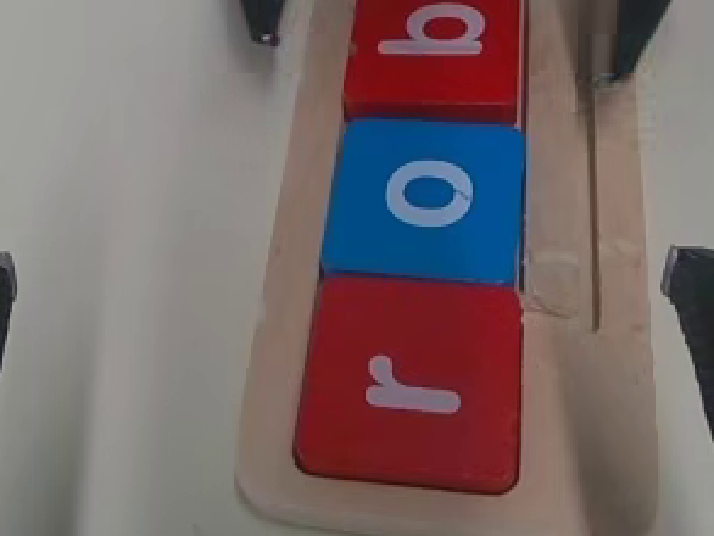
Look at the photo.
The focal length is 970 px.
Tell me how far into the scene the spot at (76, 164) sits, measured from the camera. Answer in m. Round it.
Looks like 0.19 metres.
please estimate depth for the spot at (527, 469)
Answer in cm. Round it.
14 centimetres or so.
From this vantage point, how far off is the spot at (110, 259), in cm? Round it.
Looks like 17 centimetres.
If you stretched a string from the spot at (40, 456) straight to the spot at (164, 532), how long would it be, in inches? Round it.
Approximately 1 inch.
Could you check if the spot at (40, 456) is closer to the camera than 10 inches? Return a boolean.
True
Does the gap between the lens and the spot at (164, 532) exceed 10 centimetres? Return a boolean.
True
